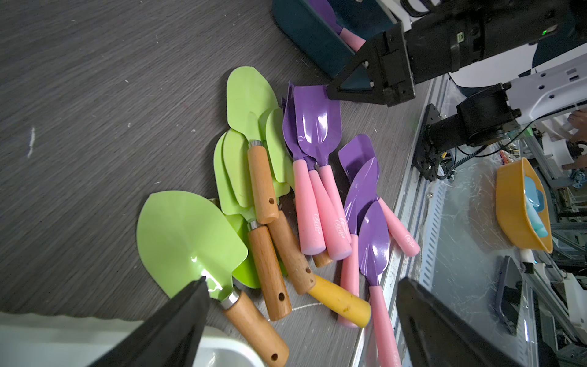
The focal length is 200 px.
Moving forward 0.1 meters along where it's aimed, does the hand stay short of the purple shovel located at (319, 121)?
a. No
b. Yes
b. Yes
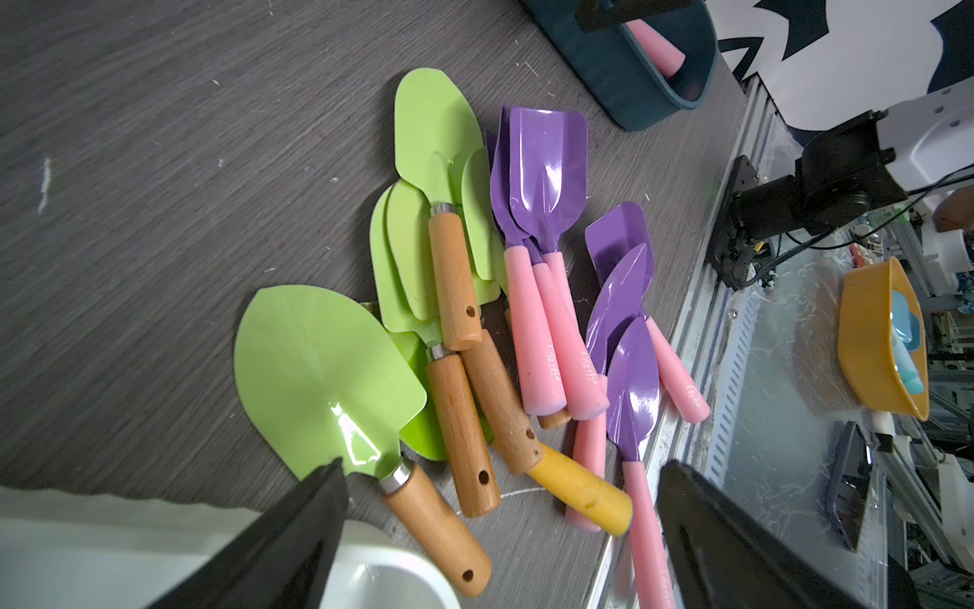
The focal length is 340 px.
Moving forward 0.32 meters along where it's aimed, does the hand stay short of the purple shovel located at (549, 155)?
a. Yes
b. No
b. No
